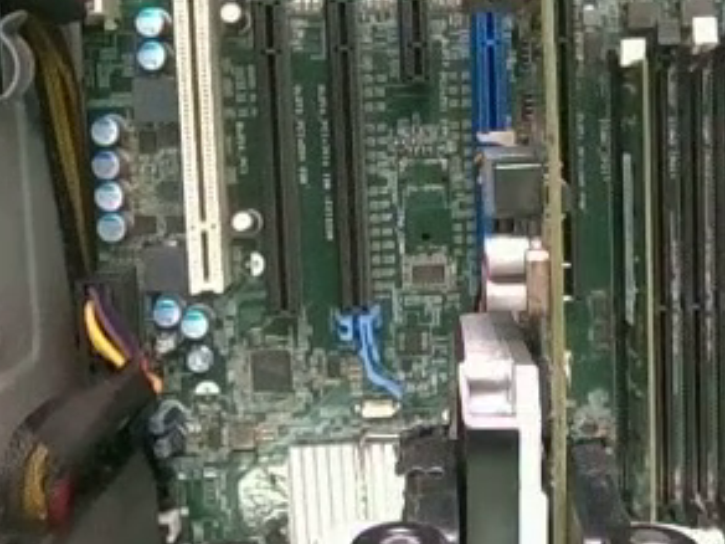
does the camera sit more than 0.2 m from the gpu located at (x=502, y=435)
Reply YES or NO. NO
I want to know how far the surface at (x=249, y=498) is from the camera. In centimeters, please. Its depth is about 30 cm.
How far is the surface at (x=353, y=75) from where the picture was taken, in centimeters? Looks like 27 cm.
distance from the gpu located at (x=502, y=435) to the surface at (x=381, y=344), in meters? approx 0.16 m
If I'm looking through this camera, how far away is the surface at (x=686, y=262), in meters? Looks like 0.28 m.
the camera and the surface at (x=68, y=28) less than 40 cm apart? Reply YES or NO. YES
